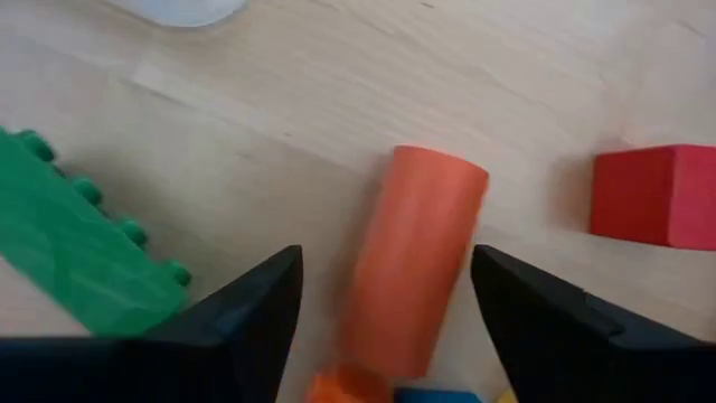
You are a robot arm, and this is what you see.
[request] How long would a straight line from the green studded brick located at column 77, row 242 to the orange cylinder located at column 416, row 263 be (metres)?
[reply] 0.083m
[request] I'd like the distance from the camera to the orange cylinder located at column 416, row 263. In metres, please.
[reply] 0.095m
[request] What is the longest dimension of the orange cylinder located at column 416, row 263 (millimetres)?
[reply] 59mm
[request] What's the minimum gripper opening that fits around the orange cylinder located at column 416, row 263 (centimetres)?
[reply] 2.7cm
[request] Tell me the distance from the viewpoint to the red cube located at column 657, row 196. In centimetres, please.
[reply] 10.5cm
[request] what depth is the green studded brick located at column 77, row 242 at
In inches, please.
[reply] 3.4in
